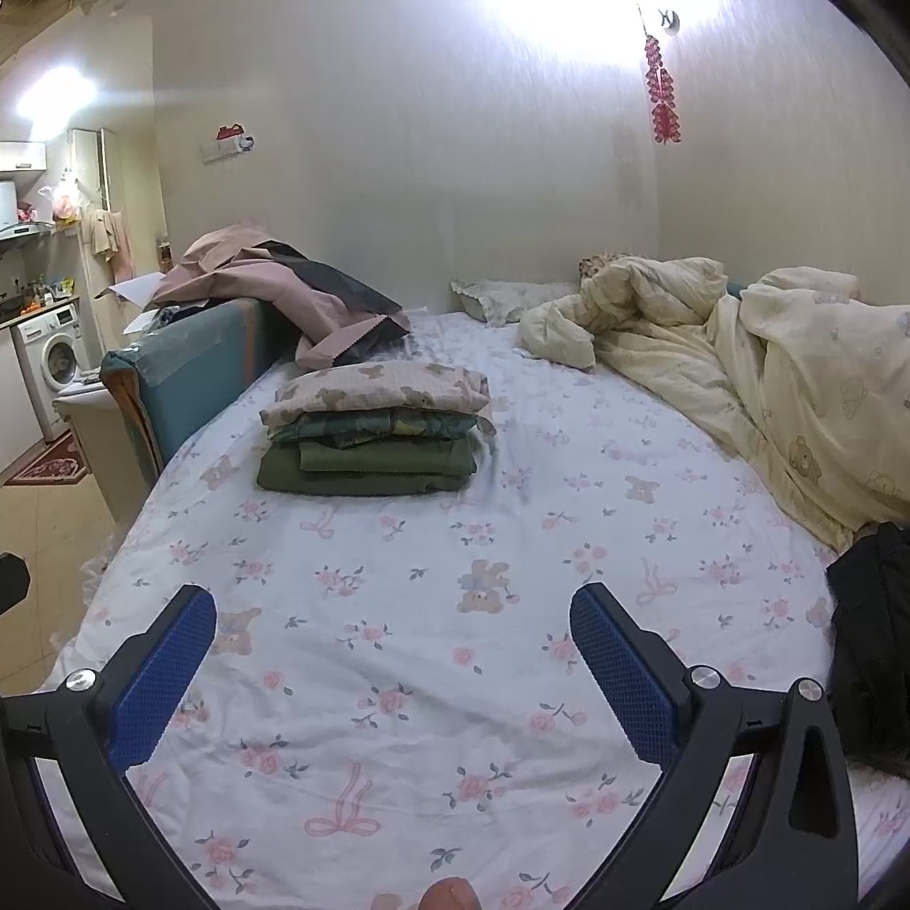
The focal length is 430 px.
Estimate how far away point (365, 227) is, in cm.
148.4
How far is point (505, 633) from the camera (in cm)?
35.5
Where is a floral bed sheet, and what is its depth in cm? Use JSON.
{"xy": [393, 718], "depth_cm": 29.0}
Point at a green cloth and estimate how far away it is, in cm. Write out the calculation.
Pixel: (384, 456)
Edge pixels: (300, 459), (473, 456)
Size in the image = sqrt((473 - 300)^2 + (459 - 456)^2) = 173 px
Physical size ≈ 22.8 cm
Depth = focal length * physical size / size in the image = 430 * 22.8 / 173 = 56.7 cm
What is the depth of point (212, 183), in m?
1.372
